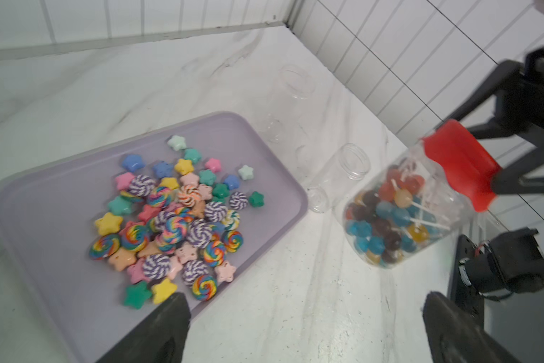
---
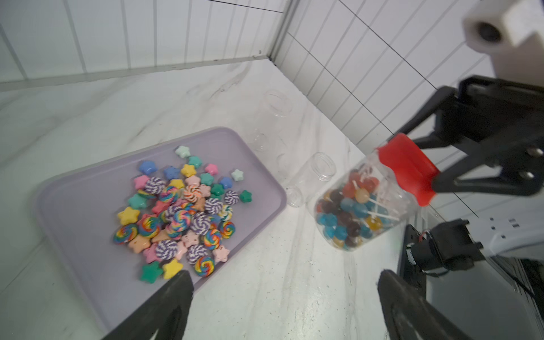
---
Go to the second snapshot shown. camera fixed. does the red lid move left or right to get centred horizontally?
left

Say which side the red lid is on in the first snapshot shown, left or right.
right

